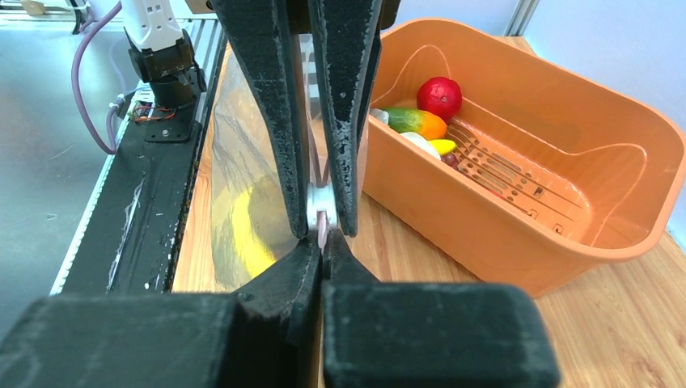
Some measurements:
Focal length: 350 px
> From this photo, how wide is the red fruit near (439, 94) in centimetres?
6.9 cm
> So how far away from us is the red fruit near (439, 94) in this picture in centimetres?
53.7 cm
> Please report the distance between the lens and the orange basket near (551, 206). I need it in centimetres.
50.3 cm
